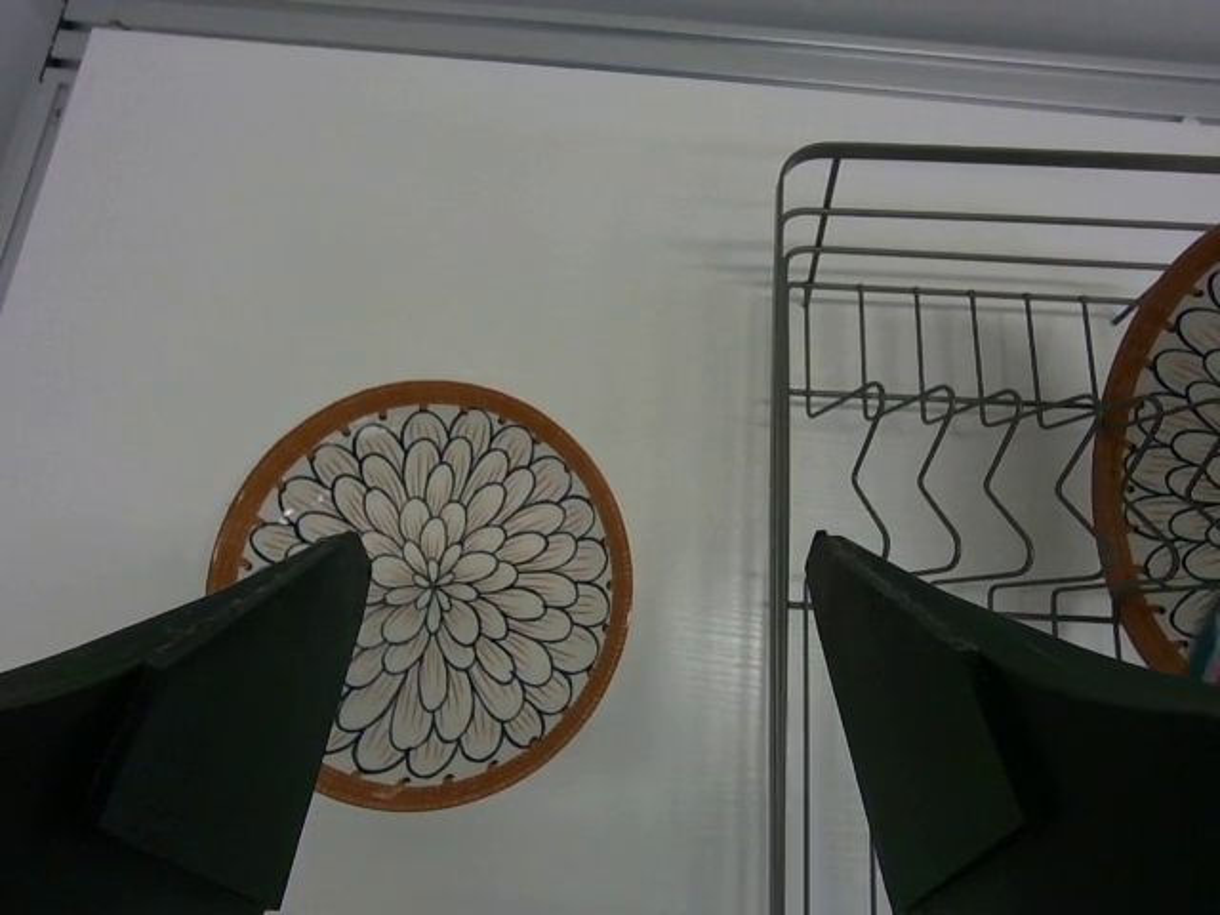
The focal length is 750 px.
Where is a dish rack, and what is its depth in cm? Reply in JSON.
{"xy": [959, 284], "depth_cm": 42.7}
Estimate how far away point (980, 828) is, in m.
0.079
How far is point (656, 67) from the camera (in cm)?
47.0
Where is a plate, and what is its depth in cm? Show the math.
Location: (485, 515)
Opposite edges: (336, 404), (535, 769)
Span in the image = √((535 - 336)² + (769 - 404)²) = 416 px
Physical span ≈ 20.5 cm
Distance = focal length × physical span / span in the image = 750 × 20.5 / 416 = 37.0 cm
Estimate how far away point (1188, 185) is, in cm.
44.1
